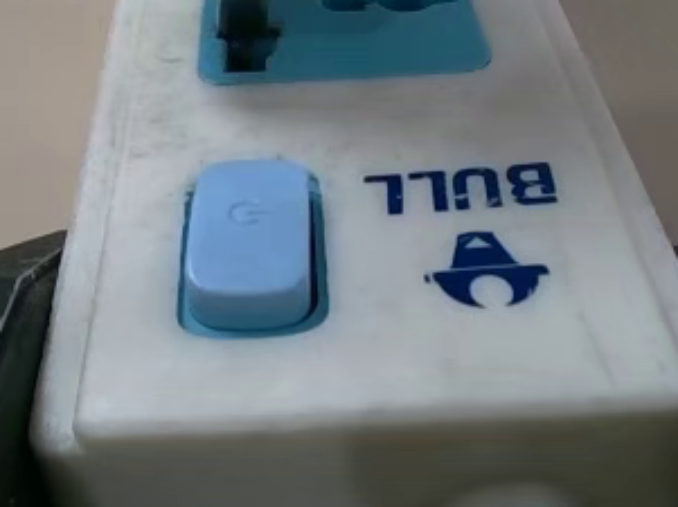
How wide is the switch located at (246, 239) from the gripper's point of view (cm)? 1.0
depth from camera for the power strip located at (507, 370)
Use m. 0.067
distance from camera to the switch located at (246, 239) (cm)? 7.3
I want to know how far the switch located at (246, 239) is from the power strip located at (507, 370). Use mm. 23
